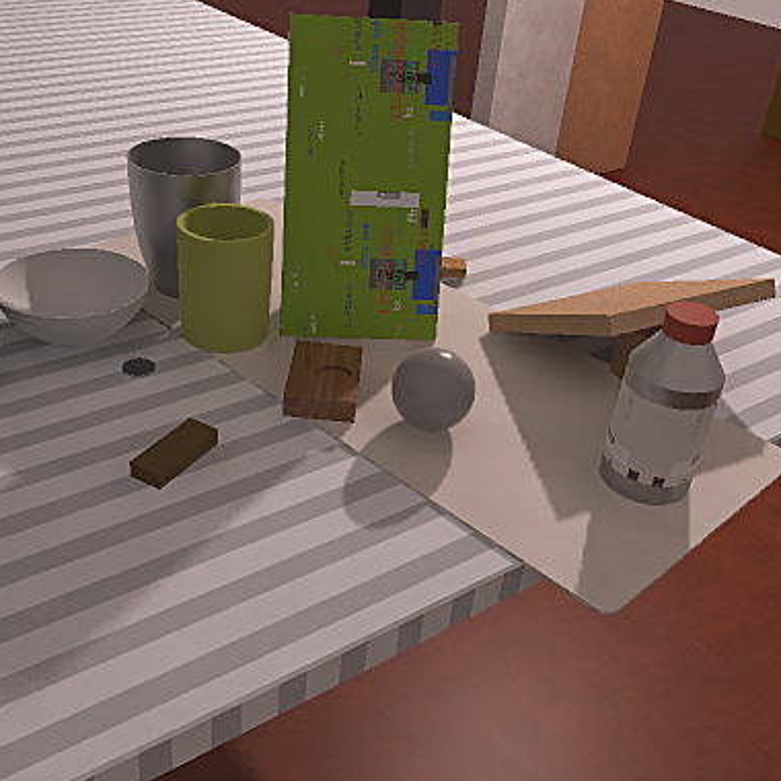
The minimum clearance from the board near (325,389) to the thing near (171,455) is 5 centimetres.
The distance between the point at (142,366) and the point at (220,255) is 10 centimetres.
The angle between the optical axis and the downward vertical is 58°.
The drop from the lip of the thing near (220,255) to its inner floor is 9 centimetres.
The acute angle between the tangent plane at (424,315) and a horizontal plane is 71°.
